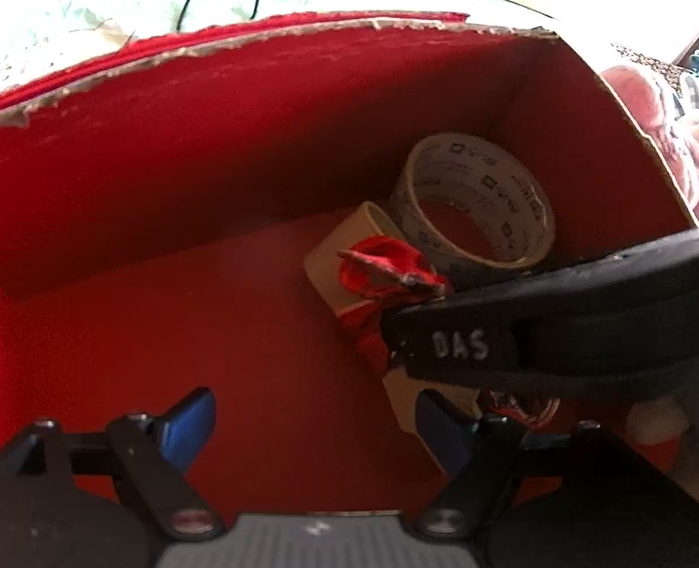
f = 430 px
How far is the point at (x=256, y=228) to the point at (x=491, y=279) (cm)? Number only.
12.2

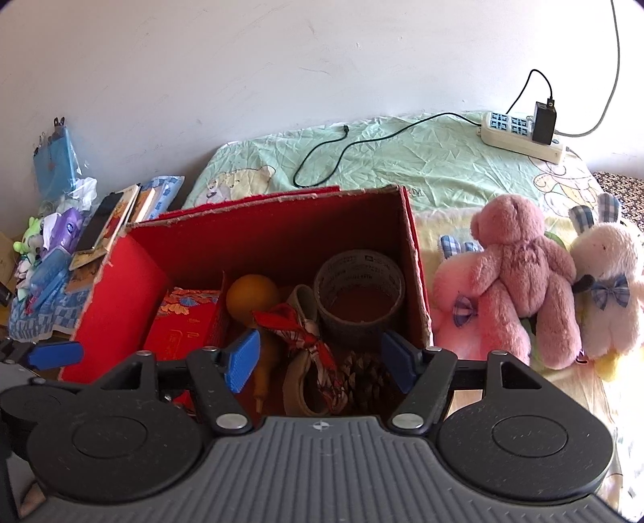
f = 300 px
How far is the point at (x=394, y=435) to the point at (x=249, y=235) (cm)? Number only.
24.5

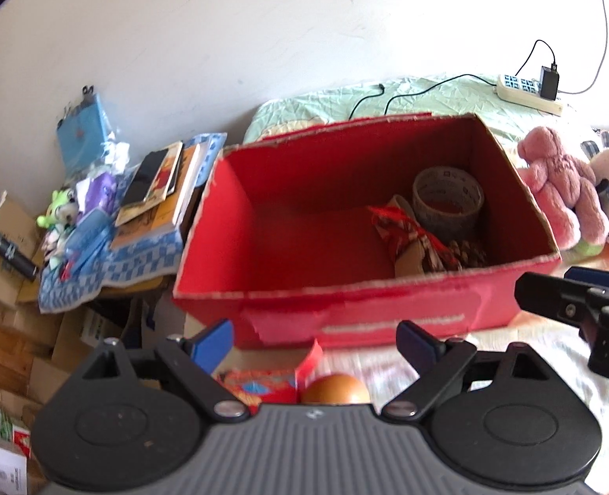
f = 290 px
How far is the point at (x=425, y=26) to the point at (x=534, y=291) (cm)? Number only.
63.8

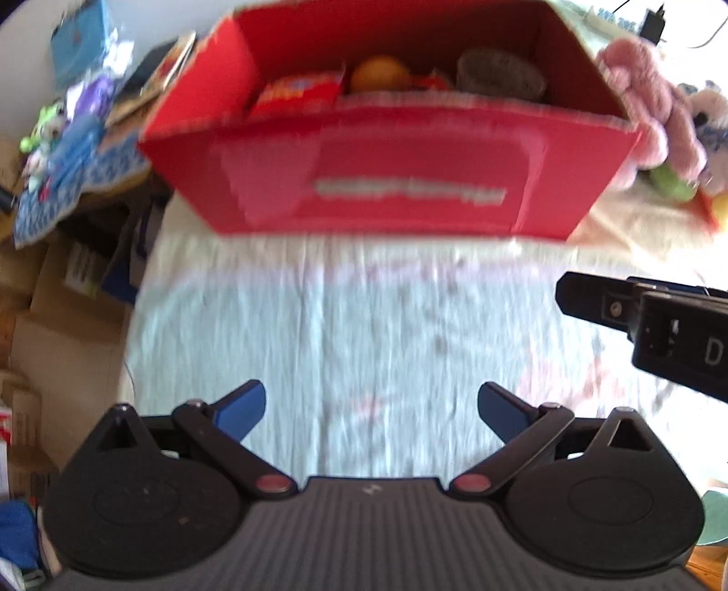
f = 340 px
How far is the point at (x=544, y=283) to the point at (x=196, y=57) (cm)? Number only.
31.5

